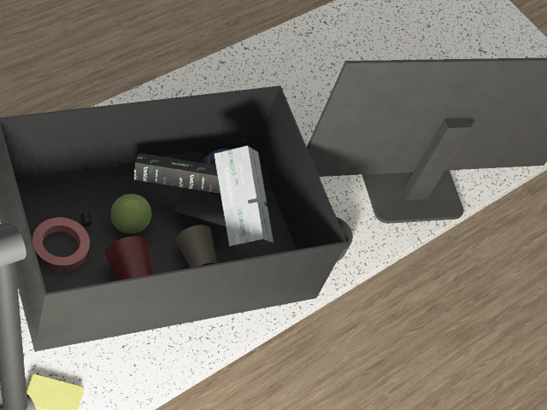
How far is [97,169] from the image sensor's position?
8.419 ft

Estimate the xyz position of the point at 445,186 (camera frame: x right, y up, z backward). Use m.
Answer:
(0.398, 0.042, -2.769)

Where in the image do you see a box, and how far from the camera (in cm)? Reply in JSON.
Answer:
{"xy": [177, 172], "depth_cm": 246.9}

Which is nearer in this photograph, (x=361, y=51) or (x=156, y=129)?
(x=156, y=129)

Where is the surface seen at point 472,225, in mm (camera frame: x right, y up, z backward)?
(640, -67, -3859)

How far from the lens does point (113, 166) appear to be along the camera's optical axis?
2576mm

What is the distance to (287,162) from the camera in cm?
255.1

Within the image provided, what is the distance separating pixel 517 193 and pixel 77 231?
1.966 meters

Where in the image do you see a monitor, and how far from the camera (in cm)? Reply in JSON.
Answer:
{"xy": [430, 128], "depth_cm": 253.8}

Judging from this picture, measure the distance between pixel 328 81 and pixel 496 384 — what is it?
46.65 inches

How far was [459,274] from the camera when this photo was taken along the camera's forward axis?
12.259 feet

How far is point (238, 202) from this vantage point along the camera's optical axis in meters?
2.376

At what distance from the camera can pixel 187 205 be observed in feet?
8.258

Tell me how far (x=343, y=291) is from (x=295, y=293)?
142mm

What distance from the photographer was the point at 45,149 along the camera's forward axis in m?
2.444

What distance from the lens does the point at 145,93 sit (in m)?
2.719

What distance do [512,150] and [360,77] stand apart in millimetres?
534

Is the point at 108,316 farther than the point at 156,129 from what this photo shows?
No

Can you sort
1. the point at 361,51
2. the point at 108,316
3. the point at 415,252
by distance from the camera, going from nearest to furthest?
the point at 108,316 < the point at 361,51 < the point at 415,252
